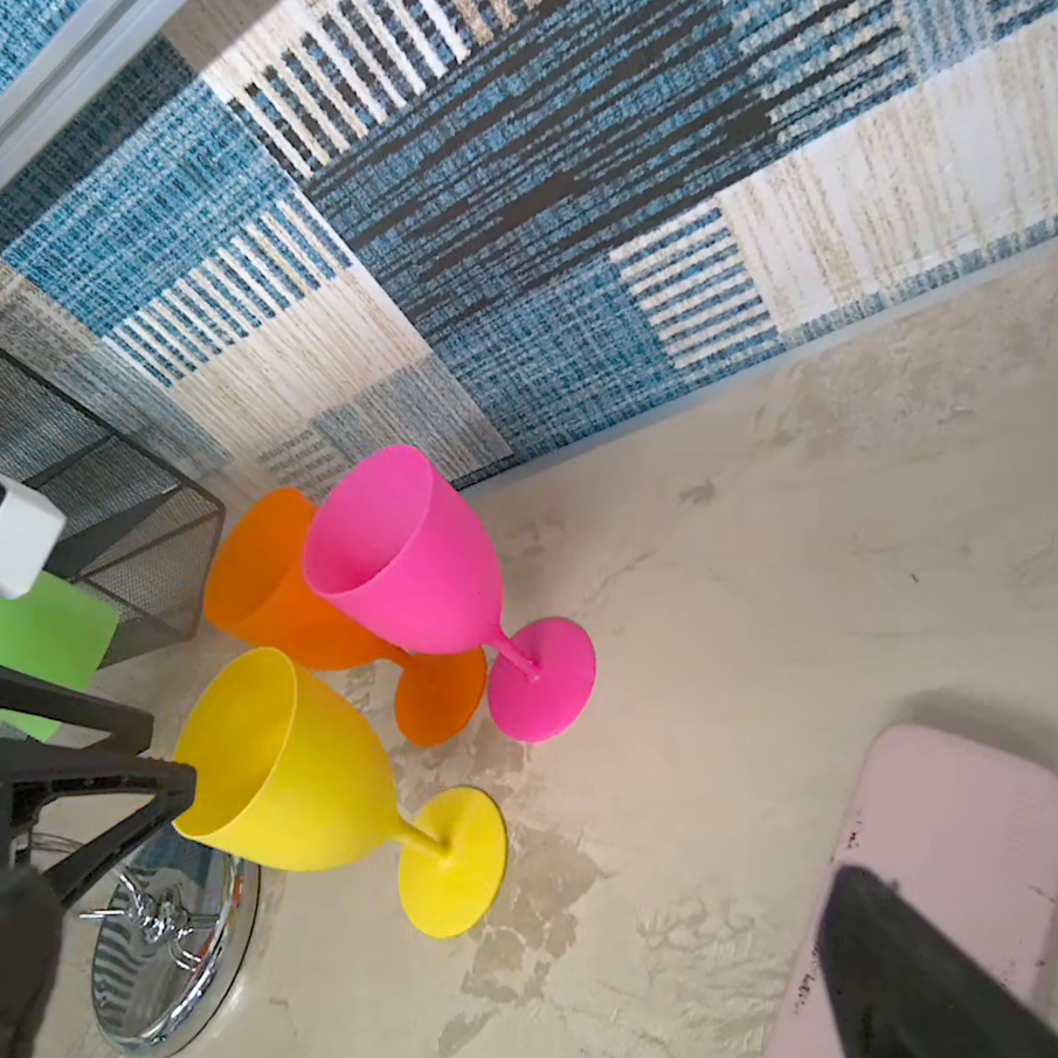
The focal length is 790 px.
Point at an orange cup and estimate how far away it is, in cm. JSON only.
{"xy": [269, 546], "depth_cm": 47.8}
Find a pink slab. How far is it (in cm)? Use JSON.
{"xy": [962, 818], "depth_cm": 29.3}
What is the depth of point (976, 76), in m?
0.407
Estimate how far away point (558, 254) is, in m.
0.512
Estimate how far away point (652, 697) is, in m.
0.434
